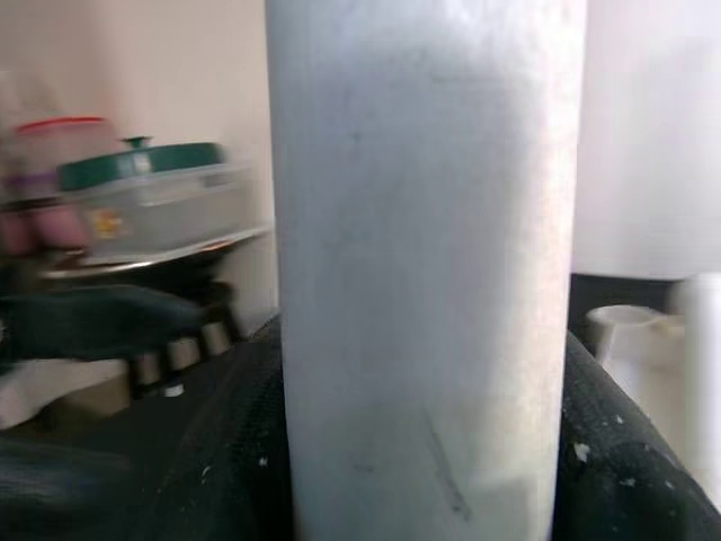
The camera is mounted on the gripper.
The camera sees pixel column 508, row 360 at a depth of 2 inches.
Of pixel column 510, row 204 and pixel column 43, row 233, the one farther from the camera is pixel column 43, row 233.
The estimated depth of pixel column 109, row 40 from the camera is 35 inches.
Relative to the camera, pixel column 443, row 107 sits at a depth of 2 inches.
